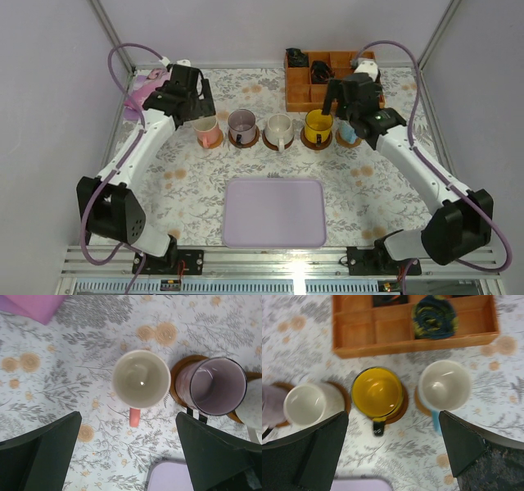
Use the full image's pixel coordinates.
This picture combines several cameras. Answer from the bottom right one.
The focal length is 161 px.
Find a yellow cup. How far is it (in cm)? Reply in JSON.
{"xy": [377, 392], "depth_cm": 35.7}
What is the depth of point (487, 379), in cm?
34.9
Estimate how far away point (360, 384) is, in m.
0.299
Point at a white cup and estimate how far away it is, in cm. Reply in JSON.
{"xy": [305, 404], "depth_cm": 32.5}
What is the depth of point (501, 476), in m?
0.064
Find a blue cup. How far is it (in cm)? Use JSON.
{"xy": [444, 384], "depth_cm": 33.7}
